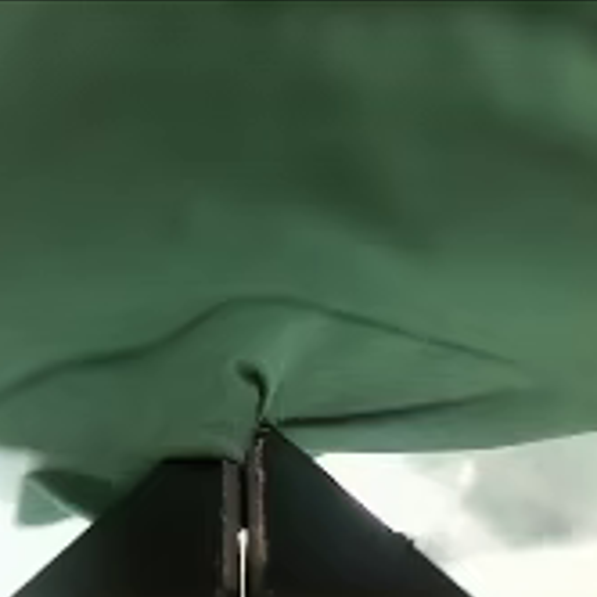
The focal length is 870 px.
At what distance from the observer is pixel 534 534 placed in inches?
16.47

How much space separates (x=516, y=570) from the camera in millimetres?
420

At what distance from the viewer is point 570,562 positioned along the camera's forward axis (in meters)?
0.44

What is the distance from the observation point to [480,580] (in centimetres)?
41.0
